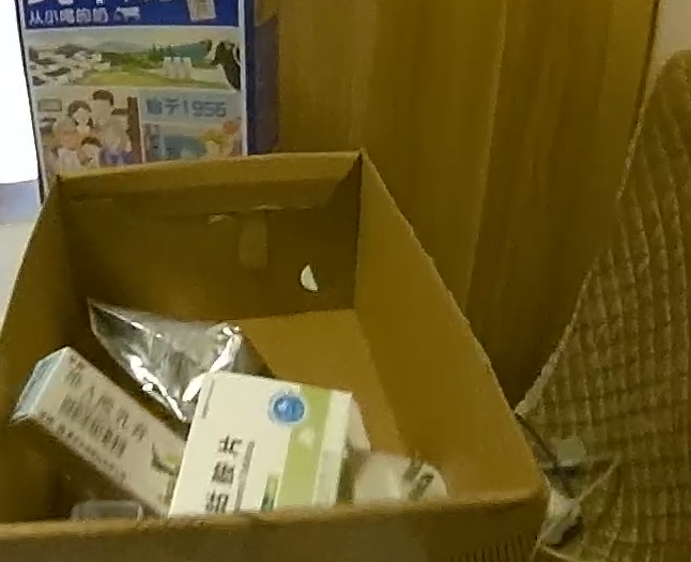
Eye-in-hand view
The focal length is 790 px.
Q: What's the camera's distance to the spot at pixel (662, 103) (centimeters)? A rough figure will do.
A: 82 cm.
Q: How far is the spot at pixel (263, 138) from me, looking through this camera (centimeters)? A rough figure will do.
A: I'd estimate 73 cm.
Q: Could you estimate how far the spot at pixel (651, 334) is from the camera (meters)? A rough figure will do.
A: Depth: 0.84 m.
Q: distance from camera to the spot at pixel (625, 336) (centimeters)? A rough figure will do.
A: Its depth is about 88 cm.
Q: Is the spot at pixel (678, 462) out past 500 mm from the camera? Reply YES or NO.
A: YES.
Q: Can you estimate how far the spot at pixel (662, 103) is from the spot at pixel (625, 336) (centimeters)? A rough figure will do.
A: I get 27 cm.
